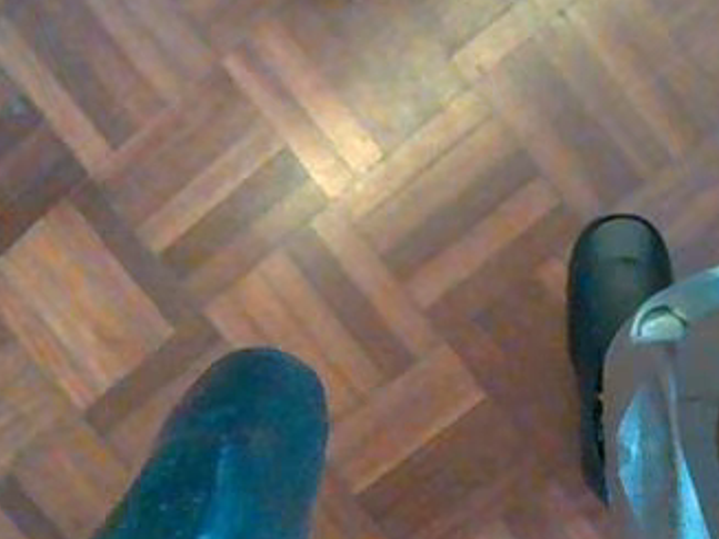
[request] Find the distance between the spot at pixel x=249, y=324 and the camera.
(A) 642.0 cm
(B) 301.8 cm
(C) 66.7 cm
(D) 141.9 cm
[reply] (C)
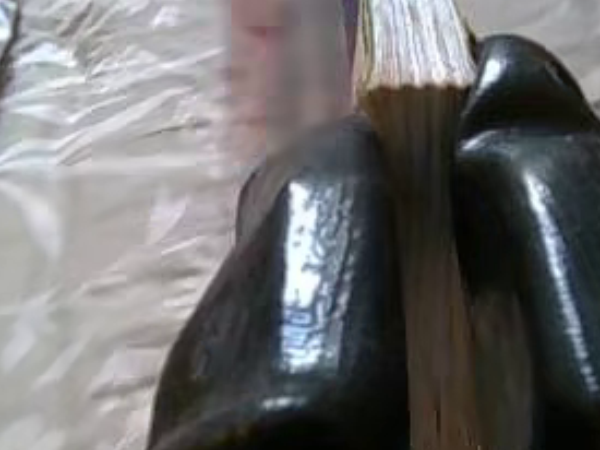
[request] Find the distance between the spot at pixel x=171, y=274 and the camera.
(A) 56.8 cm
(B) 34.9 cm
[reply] (A)
